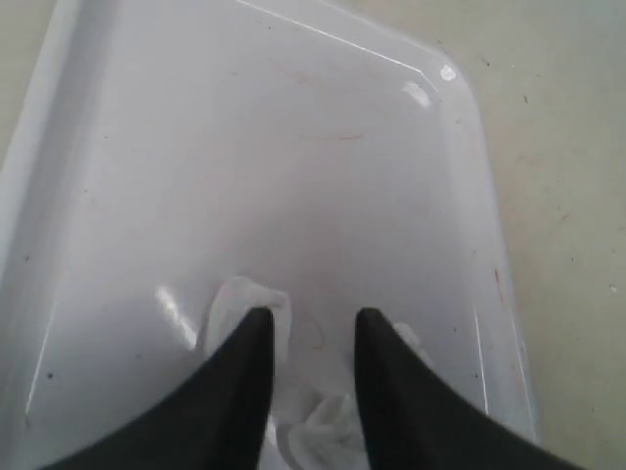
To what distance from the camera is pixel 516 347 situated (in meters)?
0.207

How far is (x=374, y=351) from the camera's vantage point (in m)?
0.094

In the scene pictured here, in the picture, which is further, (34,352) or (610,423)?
(610,423)

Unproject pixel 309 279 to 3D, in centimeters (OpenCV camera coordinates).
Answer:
(-0.1, 2.4, 17.5)

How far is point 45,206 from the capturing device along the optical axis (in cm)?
13.7

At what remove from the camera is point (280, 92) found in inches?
8.02

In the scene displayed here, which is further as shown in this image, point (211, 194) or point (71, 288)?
point (211, 194)

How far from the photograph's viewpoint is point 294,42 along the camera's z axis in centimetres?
21.9

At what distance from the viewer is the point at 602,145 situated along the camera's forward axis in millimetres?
328

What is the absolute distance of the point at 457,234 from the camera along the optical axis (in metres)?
0.224

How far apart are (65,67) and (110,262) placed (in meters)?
0.066

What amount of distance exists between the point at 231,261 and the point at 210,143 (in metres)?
0.046

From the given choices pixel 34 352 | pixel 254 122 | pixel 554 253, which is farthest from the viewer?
pixel 554 253

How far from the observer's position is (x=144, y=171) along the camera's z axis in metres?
0.160

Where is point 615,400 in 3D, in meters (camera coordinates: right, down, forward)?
(0.146, 0.090, 0.234)

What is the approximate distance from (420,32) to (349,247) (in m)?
0.152

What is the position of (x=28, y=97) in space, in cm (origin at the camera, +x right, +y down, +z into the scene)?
(-8.9, -3.6, 15.2)

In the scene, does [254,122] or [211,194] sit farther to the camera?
[254,122]

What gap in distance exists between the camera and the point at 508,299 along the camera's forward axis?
0.215 meters

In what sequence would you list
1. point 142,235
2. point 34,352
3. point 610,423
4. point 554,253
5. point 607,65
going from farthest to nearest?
point 607,65 → point 554,253 → point 610,423 → point 142,235 → point 34,352

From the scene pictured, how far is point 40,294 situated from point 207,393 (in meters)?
0.076

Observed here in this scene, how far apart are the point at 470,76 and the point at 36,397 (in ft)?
0.859

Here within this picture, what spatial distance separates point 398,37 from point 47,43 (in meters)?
0.162
